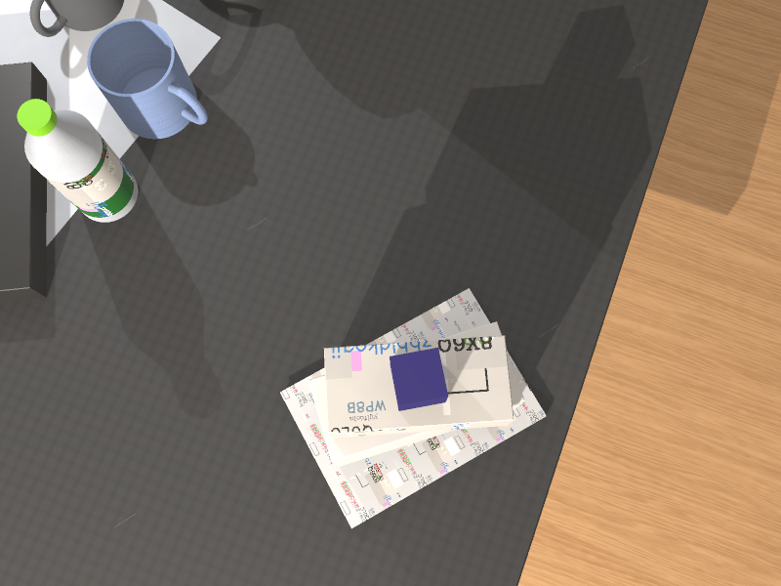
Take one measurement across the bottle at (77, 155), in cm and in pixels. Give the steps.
Actual size: about 6.5 cm
Edge pixels: (51, 182), (99, 134)
Size in pixels = sqrt((99 - 51)^2 + (182 - 134)^2) = 68 px
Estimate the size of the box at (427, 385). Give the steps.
Actual size: about 15.5 cm
Edge pixels: (326, 393), (509, 380)
Size in pixels = sqrt((509 - 326)^2 + (393 - 380)^2) = 183 px
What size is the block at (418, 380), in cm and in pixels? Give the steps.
Actual size: about 4.4 cm
Edge pixels: (413, 351), (423, 405)
Size in pixels = sqrt((423 - 413)^2 + (405 - 351)^2) = 55 px
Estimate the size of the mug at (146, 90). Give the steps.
Actual size: about 12.7 cm
Edge pixels: (114, 24), (169, 136)
Size in pixels = sqrt((169 - 114)^2 + (136 - 24)^2) = 125 px
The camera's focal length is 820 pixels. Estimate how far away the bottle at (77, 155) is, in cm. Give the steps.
Distance from the camera = focal length * actual size / size in pixels = 820 * 6.5 / 68 = 78.4 cm
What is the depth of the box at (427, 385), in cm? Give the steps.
Distance from the camera = focal length * actual size / size in pixels = 820 * 15.5 / 183 = 69.5 cm
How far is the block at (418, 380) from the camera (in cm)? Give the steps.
Distance from the camera = focal length * actual size / size in pixels = 820 * 4.4 / 55 = 65.6 cm
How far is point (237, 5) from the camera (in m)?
0.94
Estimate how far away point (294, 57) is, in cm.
94.5
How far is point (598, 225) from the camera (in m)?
0.89
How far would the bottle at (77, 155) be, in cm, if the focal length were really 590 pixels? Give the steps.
Distance from the camera = focal length * actual size / size in pixels = 590 * 6.5 / 68 = 56.4 cm
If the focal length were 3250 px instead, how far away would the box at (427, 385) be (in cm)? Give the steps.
Distance from the camera = focal length * actual size / size in pixels = 3250 * 15.5 / 183 = 275.3 cm
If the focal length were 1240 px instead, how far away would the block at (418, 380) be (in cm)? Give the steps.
Distance from the camera = focal length * actual size / size in pixels = 1240 * 4.4 / 55 = 99.2 cm
